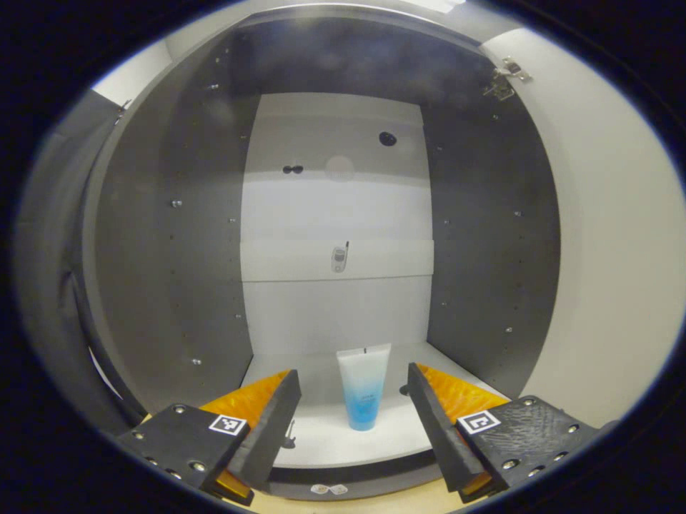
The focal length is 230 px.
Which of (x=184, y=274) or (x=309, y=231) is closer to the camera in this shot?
(x=184, y=274)

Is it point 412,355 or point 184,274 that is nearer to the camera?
point 184,274

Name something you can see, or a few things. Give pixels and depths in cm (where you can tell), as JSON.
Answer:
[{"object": "cabinet", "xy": [181, 235], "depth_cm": 17.6}, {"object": "white door", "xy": [610, 250]}, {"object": "small tube", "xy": [364, 389], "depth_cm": 18.8}]

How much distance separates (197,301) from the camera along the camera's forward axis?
0.672 feet

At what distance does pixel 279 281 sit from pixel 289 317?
79 mm

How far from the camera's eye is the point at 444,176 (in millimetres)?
387

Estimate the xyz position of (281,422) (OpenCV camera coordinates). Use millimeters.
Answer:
(-35, 103, 90)

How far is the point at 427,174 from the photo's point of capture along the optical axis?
44.9cm

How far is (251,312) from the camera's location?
1.292 feet

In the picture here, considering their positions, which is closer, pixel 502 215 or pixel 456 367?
pixel 502 215

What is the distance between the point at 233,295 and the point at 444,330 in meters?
0.39

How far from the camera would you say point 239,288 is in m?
0.37

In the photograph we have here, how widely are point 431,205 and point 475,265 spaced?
0.635 ft

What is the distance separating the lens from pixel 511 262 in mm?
238

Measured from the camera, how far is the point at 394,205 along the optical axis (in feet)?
1.43

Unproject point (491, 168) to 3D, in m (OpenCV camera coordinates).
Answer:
(0.215, -0.149, 0.259)

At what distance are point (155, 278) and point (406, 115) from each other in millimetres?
592

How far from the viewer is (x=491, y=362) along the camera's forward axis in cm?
25.3
